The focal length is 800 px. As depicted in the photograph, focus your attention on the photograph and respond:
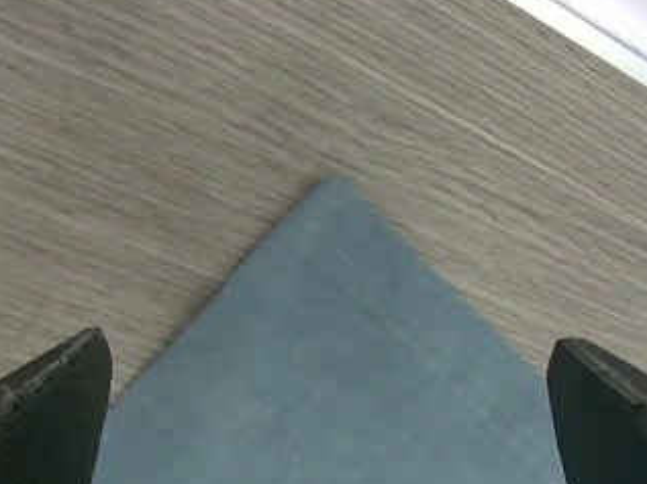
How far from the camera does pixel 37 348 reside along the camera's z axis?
0.20 metres

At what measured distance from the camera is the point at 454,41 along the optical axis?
0.24m

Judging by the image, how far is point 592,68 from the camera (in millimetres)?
256

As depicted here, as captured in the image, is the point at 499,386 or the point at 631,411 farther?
the point at 499,386

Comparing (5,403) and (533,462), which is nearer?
(5,403)

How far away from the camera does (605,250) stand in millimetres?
256

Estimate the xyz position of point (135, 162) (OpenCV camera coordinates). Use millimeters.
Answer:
(-49, -21, 211)

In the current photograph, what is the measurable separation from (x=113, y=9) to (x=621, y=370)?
0.511 ft

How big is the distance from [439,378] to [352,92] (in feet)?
0.29

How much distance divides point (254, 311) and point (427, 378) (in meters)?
0.06

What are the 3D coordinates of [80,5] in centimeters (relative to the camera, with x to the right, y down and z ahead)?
(-6.2, -6.1, 20.8)

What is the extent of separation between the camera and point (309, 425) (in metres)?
0.22

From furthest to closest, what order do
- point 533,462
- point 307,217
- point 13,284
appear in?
point 533,462 → point 307,217 → point 13,284

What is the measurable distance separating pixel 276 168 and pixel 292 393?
0.06m

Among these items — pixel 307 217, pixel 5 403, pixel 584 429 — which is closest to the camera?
pixel 5 403

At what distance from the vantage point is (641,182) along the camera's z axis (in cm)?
26.1

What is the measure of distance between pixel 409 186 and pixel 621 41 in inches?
3.60

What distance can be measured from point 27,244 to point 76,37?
0.177 feet

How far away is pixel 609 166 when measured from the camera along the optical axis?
25.7cm

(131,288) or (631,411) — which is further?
(131,288)

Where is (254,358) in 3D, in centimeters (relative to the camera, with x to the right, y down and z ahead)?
(-1.9, 3.2, 21.9)

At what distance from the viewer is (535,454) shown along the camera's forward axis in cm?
24.6

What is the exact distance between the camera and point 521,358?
9.64 inches
